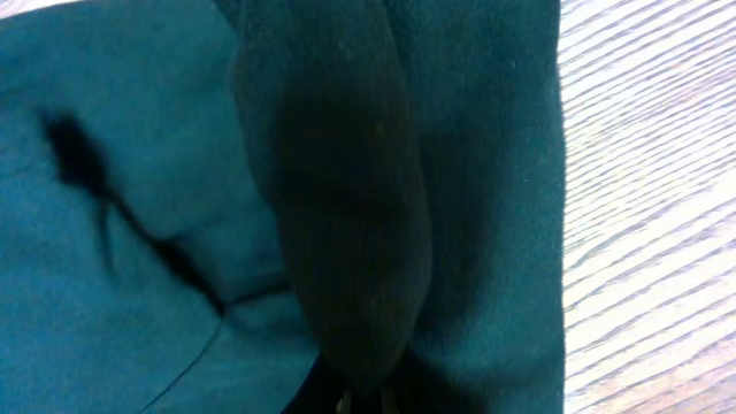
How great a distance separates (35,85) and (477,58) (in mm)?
139

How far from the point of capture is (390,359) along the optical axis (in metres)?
0.07

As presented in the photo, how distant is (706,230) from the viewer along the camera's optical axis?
0.496ft

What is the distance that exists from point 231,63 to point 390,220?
7.1 cm

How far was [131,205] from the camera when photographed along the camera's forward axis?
0.13 m

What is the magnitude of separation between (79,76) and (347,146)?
86 millimetres

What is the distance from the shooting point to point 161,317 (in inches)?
5.13

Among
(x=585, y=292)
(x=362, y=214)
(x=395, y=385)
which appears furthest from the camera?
(x=585, y=292)

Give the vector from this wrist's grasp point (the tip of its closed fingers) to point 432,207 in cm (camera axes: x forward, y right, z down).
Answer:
(2.7, 2.3, -3.4)

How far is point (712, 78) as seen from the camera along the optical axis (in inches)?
5.47

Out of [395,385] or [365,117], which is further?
[365,117]

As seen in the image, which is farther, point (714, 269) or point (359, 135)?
point (714, 269)

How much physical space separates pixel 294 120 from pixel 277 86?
0.45 inches

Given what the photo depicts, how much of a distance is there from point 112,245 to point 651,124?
0.20m

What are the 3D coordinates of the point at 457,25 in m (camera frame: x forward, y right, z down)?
(0.119, 0.030, -0.058)

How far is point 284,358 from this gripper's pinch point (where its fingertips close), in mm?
61

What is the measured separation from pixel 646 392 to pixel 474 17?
0.579 feet

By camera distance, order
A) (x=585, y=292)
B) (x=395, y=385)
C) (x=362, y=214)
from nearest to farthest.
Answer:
1. (x=395, y=385)
2. (x=362, y=214)
3. (x=585, y=292)

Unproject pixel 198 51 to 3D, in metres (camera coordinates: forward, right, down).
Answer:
(0.117, -0.052, -0.049)

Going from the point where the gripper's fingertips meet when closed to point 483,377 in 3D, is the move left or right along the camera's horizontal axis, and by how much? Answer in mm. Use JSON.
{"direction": "right", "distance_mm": 43}

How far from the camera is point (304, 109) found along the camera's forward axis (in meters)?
0.11

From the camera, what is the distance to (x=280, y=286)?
139 mm

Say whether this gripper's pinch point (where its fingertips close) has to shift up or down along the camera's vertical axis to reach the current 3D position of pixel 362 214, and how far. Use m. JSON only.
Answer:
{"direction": "up", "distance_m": 0.032}

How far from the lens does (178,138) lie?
123 millimetres

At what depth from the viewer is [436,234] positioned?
0.12 m

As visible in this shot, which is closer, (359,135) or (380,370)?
(380,370)

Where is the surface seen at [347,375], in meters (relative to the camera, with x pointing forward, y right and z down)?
(0.066, -0.003, 0.030)
